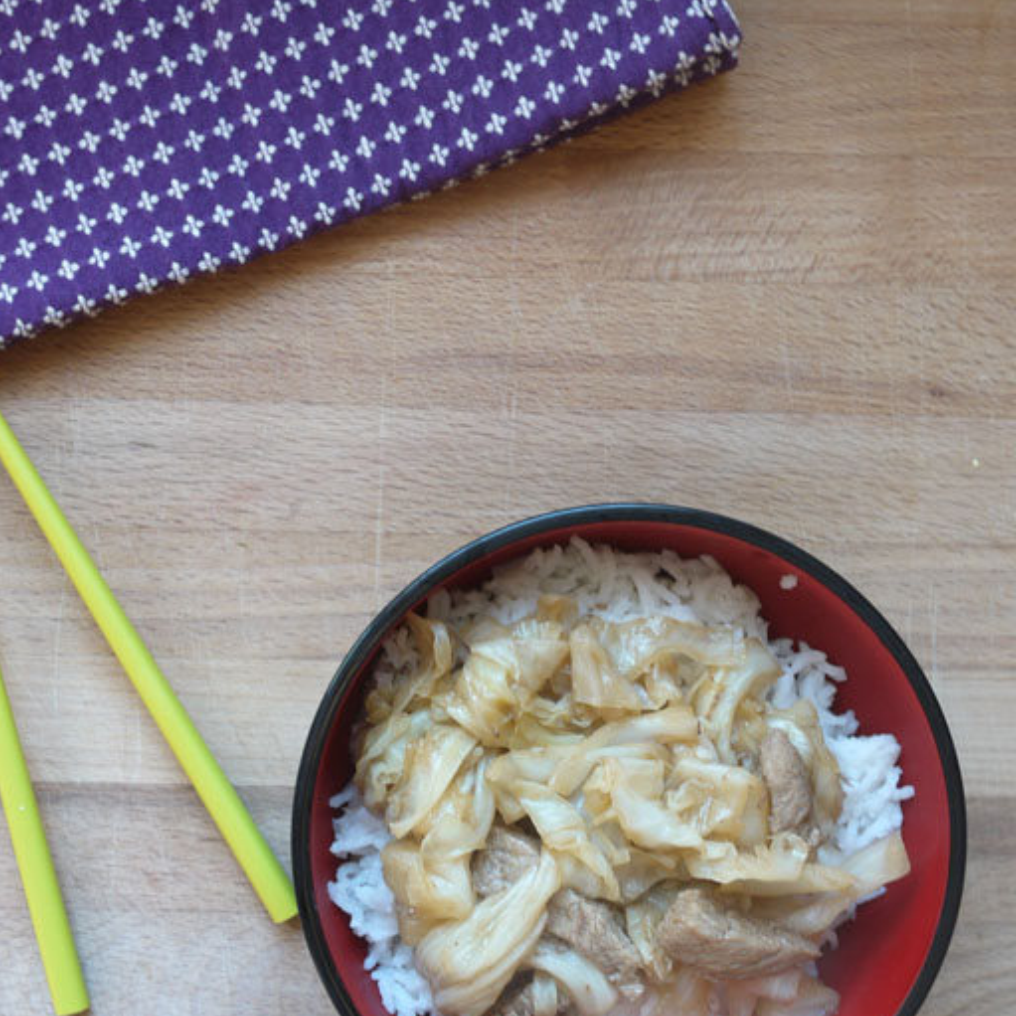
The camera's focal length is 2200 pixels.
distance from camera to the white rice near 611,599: 0.565 m
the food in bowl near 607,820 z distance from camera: 0.534 m
